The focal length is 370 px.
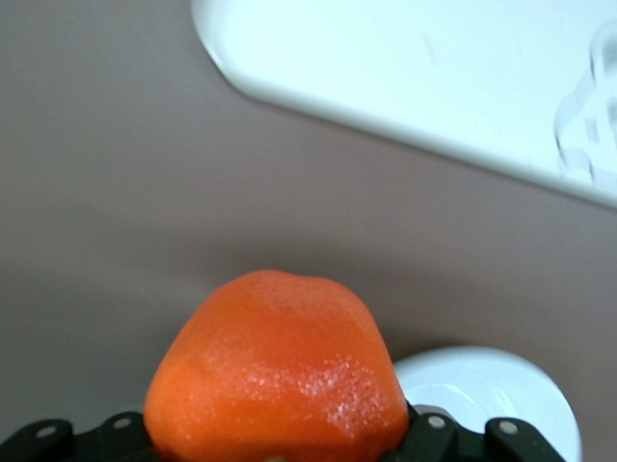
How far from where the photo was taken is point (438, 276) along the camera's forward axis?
0.279m

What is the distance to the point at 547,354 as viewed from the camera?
0.309 metres

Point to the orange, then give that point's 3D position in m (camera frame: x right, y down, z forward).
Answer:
(275, 375), at (-0.010, 0.039, 0.103)

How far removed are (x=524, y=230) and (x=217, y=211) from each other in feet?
0.743

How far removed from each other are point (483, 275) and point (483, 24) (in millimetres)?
175

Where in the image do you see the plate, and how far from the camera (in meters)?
[502, 399], 0.273 meters

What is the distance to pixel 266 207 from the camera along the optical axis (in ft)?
0.821

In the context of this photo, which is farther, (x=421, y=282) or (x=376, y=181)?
(x=421, y=282)

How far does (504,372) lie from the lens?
267 mm

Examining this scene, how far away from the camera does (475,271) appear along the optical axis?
0.282 metres

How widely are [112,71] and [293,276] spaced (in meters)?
0.176

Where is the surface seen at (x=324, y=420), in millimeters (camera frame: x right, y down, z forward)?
(3, 49, 98)

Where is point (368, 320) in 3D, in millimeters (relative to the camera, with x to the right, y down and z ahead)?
(21, 31, 135)

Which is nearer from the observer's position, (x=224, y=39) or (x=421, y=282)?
(x=224, y=39)

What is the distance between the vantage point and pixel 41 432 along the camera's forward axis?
103mm

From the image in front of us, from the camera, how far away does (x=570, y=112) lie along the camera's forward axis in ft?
0.860

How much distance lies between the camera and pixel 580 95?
26.1cm

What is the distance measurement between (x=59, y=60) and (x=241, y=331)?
20.8 cm

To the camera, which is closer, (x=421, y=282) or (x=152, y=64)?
(x=152, y=64)
